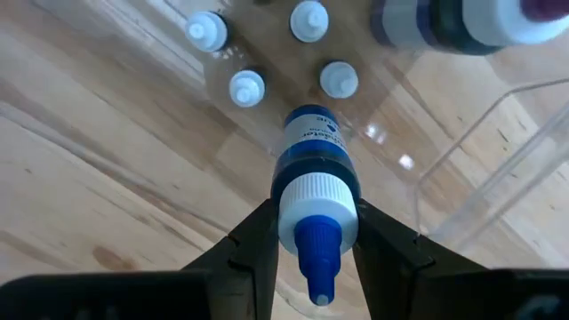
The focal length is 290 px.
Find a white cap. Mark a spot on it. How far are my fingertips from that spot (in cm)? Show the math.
Where the fingertips would meet: at (317, 210), depth ≈ 10.9 cm
White cap: at (308, 16), depth ≈ 12.8 cm
Forward = object depth - fingertip depth = 12.8 - 10.9 = 1.9 cm
Right of the fingertips ≈ -0.2 cm
Down from the fingertips ≈ -8.3 cm
Straight-line distance = sqrt(forward^2 + right^2 + down^2) = sqrt(1.9^2 + (-0.2)^2 + (-8.3)^2) = 8.5 cm
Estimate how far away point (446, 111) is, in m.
0.20
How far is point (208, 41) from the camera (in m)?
0.13
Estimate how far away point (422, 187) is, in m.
0.22
